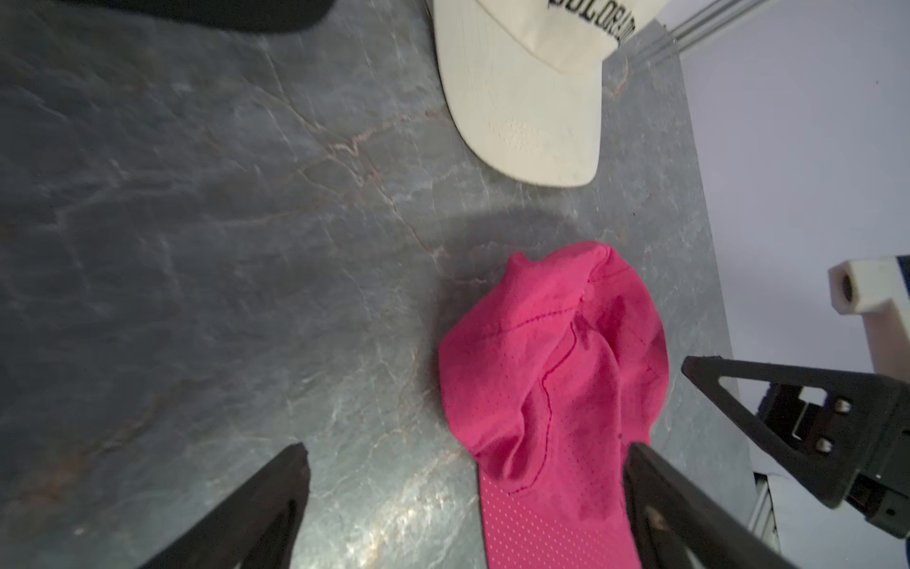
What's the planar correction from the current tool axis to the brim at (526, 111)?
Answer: Move the gripper 47 mm right and 85 mm up.
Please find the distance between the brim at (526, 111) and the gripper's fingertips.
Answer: 208 mm from the fingertips.
